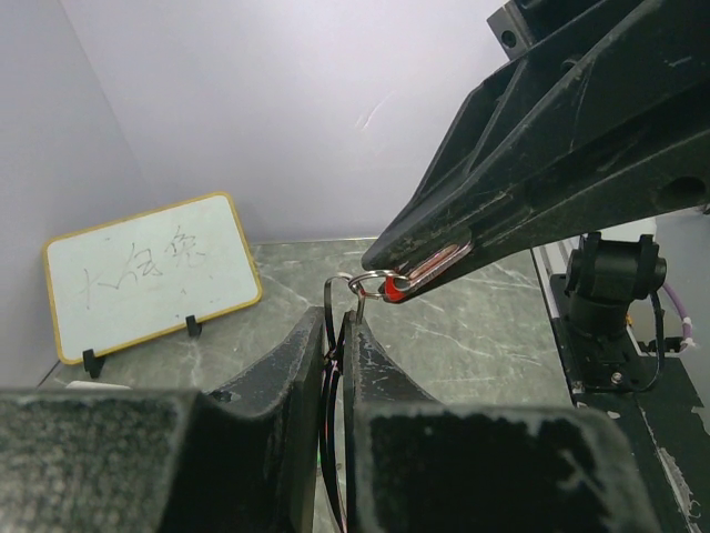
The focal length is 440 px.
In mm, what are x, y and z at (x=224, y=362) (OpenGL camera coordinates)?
(-180, -130, -605)

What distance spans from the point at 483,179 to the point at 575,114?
24 mm

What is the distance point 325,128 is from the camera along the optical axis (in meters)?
0.742

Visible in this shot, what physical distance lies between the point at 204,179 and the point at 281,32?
0.315 m

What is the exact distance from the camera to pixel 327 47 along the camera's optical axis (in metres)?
0.662

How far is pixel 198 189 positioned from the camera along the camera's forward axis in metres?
0.856

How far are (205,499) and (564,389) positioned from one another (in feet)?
1.710

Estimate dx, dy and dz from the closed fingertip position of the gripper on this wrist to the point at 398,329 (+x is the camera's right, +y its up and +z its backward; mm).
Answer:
(61, -64, -453)

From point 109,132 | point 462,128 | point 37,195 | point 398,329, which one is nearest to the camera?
point 462,128

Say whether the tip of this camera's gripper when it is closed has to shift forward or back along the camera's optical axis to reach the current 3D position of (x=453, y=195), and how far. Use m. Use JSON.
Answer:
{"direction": "back", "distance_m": 0.036}

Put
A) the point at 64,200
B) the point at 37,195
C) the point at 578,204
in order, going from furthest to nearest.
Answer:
the point at 64,200 > the point at 37,195 > the point at 578,204

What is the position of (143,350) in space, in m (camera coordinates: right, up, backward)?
(-0.316, -0.121, -0.650)

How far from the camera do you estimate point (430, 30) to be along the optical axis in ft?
2.054

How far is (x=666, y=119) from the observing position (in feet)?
0.312

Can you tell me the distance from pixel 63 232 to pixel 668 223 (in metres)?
0.971

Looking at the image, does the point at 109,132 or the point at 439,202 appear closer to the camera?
the point at 439,202

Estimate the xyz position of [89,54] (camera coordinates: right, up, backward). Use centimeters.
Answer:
(-44.6, 36.1, -72.3)

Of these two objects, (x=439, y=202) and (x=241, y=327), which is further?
(x=241, y=327)

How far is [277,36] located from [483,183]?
66.5cm

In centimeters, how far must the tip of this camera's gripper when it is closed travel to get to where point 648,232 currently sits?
40.4

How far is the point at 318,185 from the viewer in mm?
812

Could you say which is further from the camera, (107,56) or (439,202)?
(107,56)

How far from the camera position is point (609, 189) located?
0.101 metres

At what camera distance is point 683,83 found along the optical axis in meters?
0.086

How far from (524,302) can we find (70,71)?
792 mm

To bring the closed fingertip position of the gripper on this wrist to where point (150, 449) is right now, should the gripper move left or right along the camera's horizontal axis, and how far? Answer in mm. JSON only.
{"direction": "left", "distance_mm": 18}

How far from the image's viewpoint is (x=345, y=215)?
843mm
